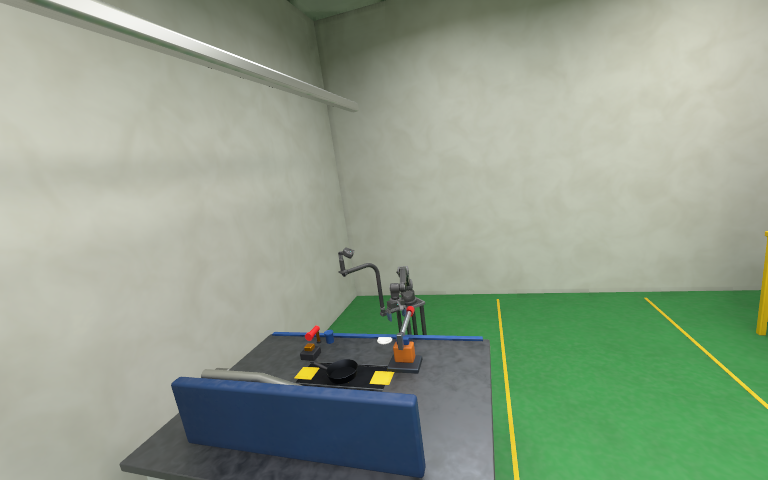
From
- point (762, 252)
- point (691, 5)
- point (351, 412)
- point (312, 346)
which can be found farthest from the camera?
point (762, 252)

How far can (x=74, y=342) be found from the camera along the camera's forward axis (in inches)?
68.11

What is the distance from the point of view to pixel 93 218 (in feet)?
6.07

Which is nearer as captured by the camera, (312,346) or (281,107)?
(312,346)

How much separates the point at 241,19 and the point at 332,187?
86.26 inches

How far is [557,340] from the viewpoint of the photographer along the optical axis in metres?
3.44

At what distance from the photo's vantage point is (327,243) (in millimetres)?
4520

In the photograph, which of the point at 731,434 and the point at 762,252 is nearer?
the point at 731,434

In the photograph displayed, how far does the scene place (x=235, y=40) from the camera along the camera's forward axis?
303.6 cm

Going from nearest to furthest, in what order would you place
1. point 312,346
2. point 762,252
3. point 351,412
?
point 351,412 < point 312,346 < point 762,252

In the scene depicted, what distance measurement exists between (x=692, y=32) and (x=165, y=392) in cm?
580.0

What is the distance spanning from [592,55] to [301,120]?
135.42 inches

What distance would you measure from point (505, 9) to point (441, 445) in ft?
14.82

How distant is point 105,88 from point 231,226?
122.3 cm

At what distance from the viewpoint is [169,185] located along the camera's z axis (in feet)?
7.57

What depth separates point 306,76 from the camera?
13.958 feet

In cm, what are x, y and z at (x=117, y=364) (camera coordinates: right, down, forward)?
(-153.1, 71.5, 192.0)

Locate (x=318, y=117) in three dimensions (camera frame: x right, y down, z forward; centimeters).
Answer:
(-88.2, -165.0, 449.9)

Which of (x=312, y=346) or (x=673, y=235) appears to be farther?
(x=673, y=235)

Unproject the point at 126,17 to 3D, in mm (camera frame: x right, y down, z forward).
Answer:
(-844, -730, 1095)

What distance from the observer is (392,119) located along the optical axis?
4.57 m

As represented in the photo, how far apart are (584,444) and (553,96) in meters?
3.61

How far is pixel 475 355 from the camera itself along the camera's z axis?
191.4 centimetres
